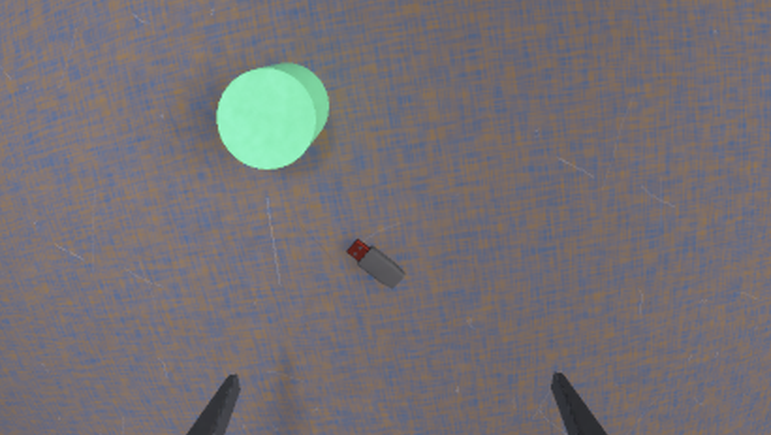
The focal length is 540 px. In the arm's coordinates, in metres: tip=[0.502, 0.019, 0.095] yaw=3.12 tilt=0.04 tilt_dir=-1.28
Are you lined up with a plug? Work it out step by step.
Plug: at (377, 264)
Where the gripper would land: (397, 285)
Error right in the picture ~ -0.009 m
Error up in the picture ~ 0.013 m
Picture right, in the arm's axes = (cos(yaw), sin(yaw)) = (cos(3.12), sin(3.12)) = (-1.000, 0.022)
Picture up, in the arm's axes = (-sin(yaw), cos(yaw)) = (-0.022, -1.000)
Move = error right * picture right + error up * picture up = -0.009 * (-1.000, 0.022) + 0.013 * (-0.022, -1.000) = (0.009, -0.013) m
New position = tip + move = (0.502, 0.019) + (0.009, -0.013) = (0.511, 0.006) m
Length of the move = sqrt(0.009**2 + (-0.013)**2) = 0.016 m
Lined up (within 0.02 m)? 0.016 < 0.02, so yes
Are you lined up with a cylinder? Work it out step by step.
Cylinder: at (271, 115)
Where the gripper would land: (397, 285)
Error right in the picture ~ -0.044 m
Error up in the picture ~ 0.082 m
Picture right, in the arm's axes = (cos(yaw), sin(yaw)) = (cos(3.12), sin(3.12)) = (-1.000, 0.022)
Picture up, in the arm's axes = (-sin(yaw), cos(yaw)) = (-0.022, -1.000)
Move = error right * picture right + error up * picture up = -0.044 * (-1.000, 0.022) + 0.082 * (-0.022, -1.000) = (0.042, -0.083) m
New position = tip + move = (0.502, 0.019) + (0.042, -0.083) = (0.544, -0.064) m
Length of the move = sqrt(0.042**2 + (-0.083)**2) = 0.093 m
Lined up (within 0.02 m)? 0.093 >= 0.02, so no
